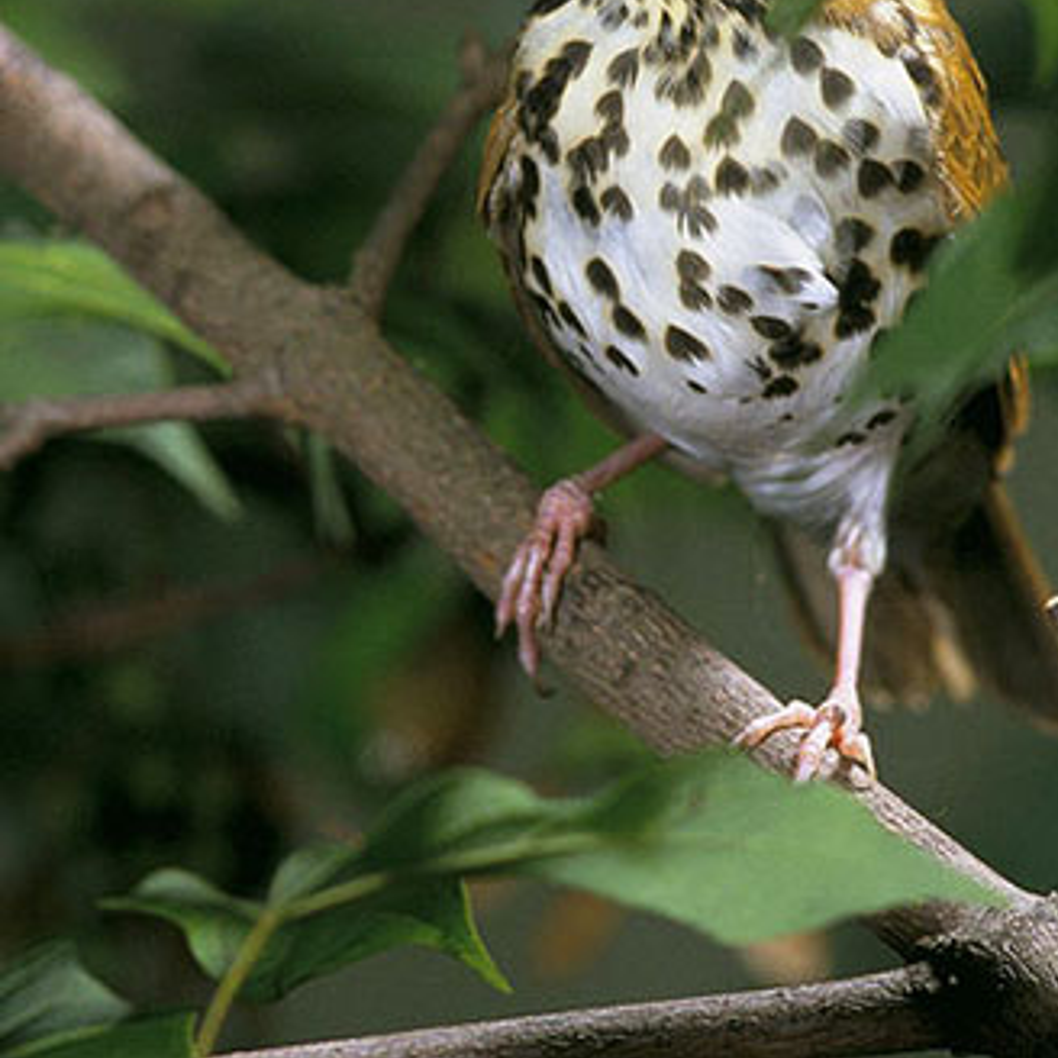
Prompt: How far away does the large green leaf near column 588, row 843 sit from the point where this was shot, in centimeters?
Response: 29

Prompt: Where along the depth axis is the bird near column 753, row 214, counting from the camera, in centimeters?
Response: 42

